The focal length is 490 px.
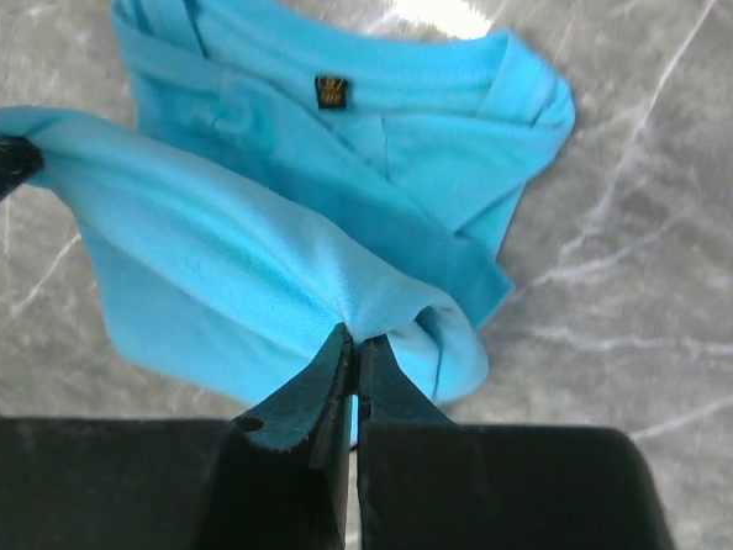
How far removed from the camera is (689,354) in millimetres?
239

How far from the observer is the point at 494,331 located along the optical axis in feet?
0.866

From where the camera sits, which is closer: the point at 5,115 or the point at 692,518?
the point at 5,115

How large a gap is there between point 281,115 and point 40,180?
0.113 meters

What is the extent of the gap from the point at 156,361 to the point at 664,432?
0.952ft

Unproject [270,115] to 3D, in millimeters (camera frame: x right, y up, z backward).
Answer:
(-47, 79, -240)

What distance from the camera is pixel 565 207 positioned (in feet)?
0.755

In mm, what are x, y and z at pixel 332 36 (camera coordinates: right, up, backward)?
(-16, 114, -230)

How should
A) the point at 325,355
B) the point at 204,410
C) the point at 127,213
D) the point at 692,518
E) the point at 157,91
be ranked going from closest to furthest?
the point at 325,355 → the point at 127,213 → the point at 157,91 → the point at 692,518 → the point at 204,410

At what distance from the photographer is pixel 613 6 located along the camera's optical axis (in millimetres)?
196

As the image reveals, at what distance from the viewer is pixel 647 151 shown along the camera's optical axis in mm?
211

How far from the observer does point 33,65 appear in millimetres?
285

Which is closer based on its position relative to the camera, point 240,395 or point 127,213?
point 127,213

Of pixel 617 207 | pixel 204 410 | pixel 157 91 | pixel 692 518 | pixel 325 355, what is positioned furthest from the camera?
pixel 204 410

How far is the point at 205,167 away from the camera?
18.6 centimetres

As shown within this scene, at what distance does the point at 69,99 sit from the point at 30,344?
0.661 feet

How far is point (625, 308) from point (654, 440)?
0.082m

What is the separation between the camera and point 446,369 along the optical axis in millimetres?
219

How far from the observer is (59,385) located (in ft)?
1.269

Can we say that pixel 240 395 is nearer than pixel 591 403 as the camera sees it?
No

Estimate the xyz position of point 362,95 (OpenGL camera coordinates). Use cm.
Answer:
(-0.2, 8.6, -23.1)

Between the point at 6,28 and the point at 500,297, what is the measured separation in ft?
1.039

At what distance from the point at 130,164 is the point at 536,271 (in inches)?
7.56
